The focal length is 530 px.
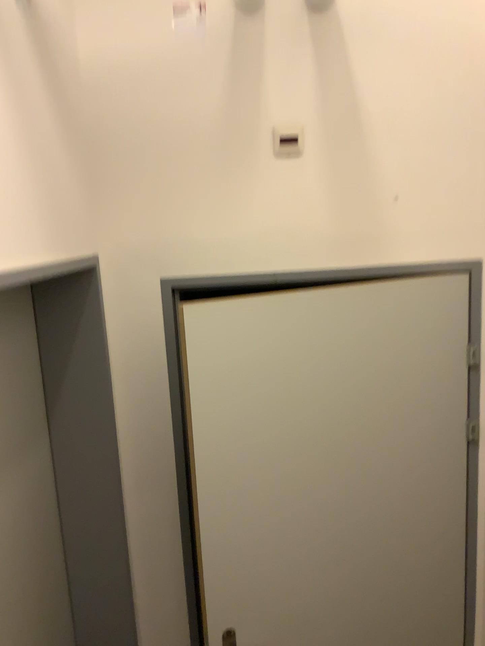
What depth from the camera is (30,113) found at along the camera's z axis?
116cm

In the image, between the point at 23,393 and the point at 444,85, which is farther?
the point at 444,85

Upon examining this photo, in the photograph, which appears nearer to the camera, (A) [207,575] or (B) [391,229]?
(A) [207,575]

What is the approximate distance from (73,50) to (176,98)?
324 millimetres

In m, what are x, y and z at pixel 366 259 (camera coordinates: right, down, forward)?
(0.39, -0.17, 1.66)

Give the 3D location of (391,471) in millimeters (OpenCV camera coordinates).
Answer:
(459, 477, 1635)

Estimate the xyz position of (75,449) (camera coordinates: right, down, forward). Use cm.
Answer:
(-51, 41, 163)

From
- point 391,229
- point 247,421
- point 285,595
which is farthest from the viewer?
point 391,229

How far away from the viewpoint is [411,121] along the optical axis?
62.8 inches

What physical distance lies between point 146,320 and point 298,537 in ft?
2.60

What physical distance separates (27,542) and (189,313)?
2.50 feet

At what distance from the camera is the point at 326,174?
1.62 metres

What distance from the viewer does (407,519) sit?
1688mm

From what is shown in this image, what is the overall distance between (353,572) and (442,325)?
0.80 meters

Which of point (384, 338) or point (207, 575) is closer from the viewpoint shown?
point (207, 575)

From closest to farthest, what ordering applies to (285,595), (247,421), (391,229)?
(247,421) → (285,595) → (391,229)

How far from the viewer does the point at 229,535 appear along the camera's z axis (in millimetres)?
1438

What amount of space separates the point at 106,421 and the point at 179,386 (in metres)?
0.25

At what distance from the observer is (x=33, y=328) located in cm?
153

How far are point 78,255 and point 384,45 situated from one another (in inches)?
41.9

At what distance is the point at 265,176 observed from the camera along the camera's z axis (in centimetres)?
162

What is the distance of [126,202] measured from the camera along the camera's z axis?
1629 millimetres

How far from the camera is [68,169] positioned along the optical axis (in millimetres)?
1426
